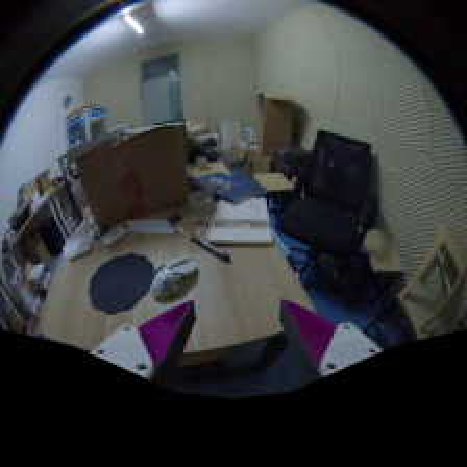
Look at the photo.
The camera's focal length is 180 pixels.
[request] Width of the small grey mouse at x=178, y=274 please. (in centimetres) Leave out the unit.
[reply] 6.5
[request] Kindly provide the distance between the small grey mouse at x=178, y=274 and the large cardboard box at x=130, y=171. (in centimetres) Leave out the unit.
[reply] 41.3
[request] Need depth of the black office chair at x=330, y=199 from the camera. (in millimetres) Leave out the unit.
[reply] 1213
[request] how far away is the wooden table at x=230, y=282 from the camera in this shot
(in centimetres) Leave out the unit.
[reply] 40.1
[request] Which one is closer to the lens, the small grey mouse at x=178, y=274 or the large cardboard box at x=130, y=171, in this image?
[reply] small grey mouse
